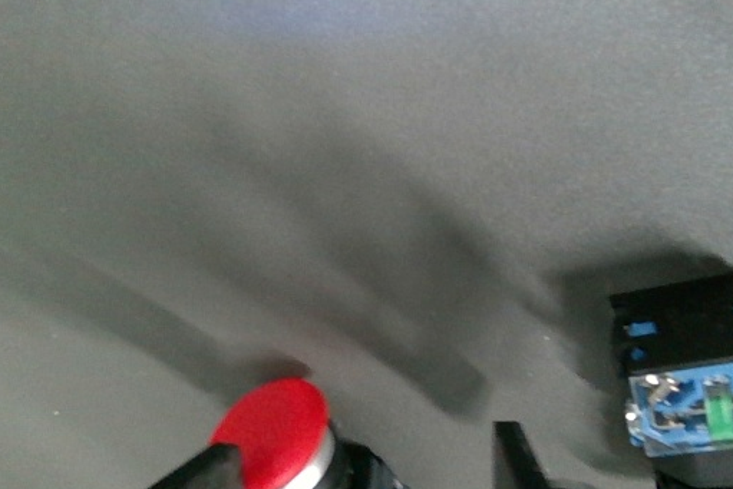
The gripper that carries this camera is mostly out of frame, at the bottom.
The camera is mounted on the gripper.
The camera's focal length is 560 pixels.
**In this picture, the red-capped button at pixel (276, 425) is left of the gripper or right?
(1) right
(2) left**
2

